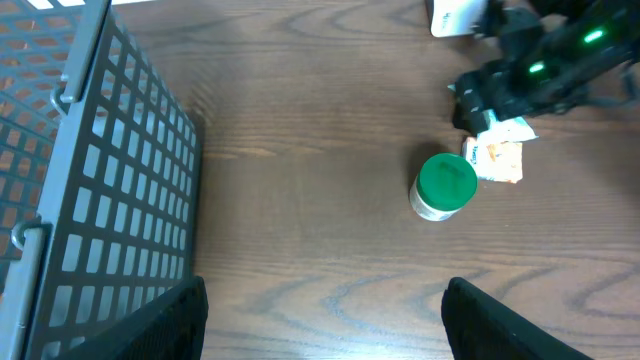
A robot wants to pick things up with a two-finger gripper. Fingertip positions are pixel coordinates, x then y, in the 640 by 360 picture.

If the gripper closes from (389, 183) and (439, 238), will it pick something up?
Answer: No

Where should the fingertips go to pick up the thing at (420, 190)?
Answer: [[413, 165], [469, 211]]

